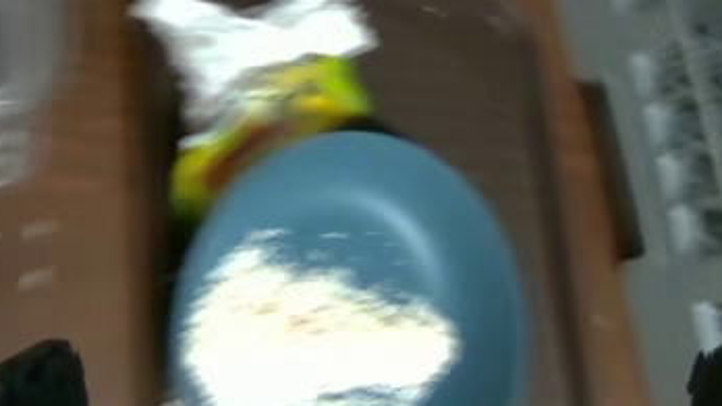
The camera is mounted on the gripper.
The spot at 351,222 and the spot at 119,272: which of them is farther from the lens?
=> the spot at 351,222
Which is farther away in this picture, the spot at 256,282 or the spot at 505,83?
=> the spot at 505,83
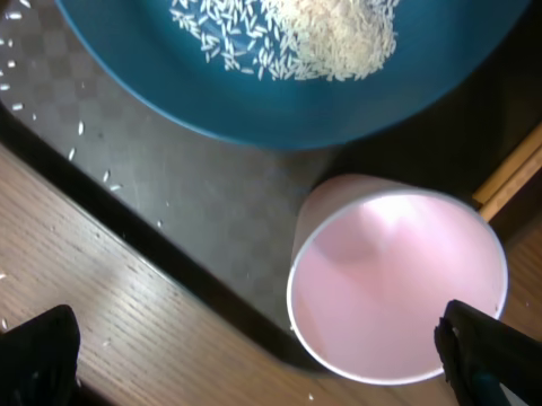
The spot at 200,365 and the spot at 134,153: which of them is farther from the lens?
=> the spot at 200,365
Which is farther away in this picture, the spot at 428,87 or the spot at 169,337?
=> the spot at 169,337
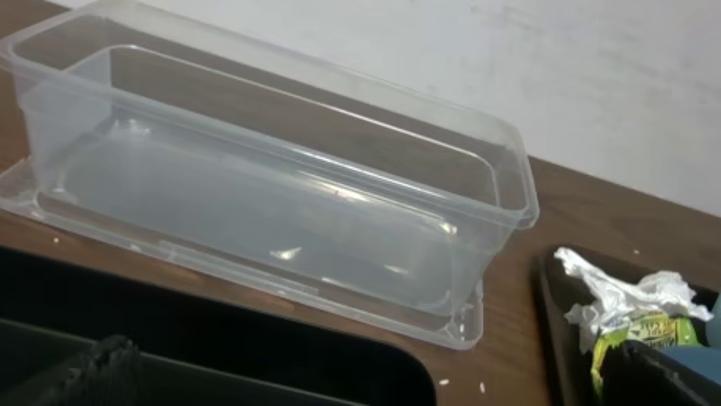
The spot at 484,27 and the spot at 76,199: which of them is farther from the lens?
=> the spot at 484,27
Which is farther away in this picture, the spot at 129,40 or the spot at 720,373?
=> the spot at 129,40
